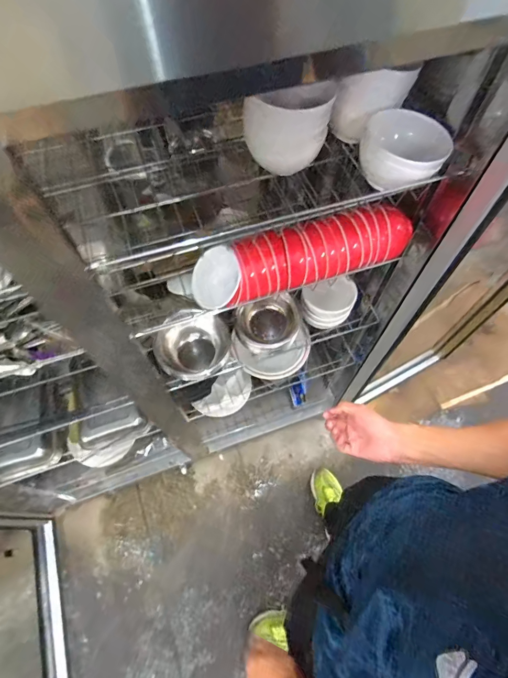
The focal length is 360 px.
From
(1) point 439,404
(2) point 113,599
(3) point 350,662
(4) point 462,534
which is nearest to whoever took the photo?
(4) point 462,534

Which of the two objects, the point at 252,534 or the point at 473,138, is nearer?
the point at 473,138

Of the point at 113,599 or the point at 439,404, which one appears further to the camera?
the point at 439,404

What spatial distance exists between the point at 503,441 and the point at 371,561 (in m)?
0.243

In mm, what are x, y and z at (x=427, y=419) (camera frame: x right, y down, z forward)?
(721, 336, 1483)

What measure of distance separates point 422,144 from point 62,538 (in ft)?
5.164

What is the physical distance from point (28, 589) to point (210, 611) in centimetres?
72.9

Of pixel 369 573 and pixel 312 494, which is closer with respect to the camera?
pixel 369 573

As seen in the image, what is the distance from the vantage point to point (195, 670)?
116.9 centimetres

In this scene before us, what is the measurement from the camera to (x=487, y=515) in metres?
0.325

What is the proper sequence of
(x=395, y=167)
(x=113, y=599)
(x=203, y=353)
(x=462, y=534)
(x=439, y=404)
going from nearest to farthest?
(x=462, y=534) → (x=395, y=167) → (x=203, y=353) → (x=113, y=599) → (x=439, y=404)

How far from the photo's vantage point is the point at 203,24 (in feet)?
3.730

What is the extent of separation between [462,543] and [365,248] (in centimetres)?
46.1

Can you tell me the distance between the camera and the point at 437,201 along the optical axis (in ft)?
2.098

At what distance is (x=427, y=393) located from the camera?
1.527 metres

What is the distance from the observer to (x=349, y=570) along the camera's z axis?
0.466m

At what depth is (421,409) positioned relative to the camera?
4.921ft

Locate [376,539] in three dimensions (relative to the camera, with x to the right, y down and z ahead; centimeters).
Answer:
(15.5, 25.3, 45.0)

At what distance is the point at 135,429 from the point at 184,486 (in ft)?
1.754

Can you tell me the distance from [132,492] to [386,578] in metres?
1.288

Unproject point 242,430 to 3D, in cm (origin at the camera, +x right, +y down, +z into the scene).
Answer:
(-4.4, 34.0, 132.8)

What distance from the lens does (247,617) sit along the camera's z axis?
123.6 centimetres

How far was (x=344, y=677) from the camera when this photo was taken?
1.342 feet
